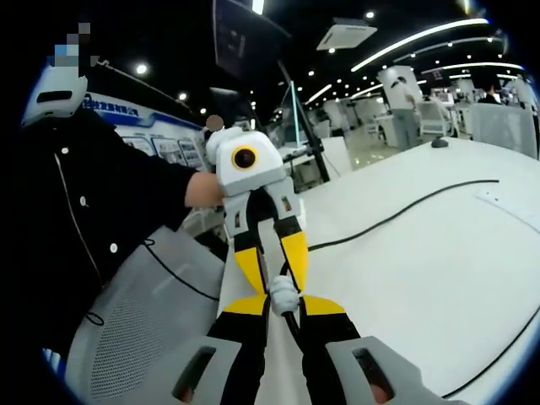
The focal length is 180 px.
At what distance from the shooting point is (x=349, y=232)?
327 millimetres

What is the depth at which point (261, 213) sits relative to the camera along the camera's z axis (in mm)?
226

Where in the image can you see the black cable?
[294,324]

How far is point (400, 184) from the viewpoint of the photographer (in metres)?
0.40

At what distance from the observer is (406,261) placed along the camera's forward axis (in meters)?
0.20

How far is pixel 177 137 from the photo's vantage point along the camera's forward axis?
300.4 cm

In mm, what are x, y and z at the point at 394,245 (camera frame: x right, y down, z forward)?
(191, 59, 241)

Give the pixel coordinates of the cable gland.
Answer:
(283, 295)

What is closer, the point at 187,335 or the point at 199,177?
the point at 187,335

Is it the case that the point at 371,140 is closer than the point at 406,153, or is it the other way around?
the point at 406,153

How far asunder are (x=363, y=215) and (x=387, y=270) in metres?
0.17

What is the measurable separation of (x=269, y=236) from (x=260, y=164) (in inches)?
10.77

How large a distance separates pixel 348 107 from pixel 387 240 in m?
5.74

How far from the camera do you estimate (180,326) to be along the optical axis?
0.648 feet

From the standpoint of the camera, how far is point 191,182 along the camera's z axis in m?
0.35

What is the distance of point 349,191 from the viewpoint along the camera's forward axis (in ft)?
1.60

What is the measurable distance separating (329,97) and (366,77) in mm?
1451

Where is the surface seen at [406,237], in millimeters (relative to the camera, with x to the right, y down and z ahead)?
(218, 48, 241)

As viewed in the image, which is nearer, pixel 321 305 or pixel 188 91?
pixel 321 305
